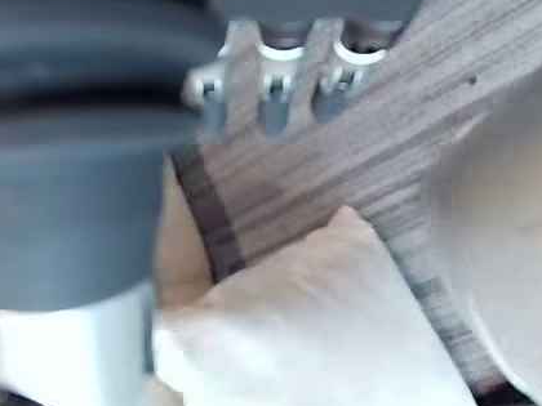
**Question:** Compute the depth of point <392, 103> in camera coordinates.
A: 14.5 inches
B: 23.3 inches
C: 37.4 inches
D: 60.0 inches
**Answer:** B

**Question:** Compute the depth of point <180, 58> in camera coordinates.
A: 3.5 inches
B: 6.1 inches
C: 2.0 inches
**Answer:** C

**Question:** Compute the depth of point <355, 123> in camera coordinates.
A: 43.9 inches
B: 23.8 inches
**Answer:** B

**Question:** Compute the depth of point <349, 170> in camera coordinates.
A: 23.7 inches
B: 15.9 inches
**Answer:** A

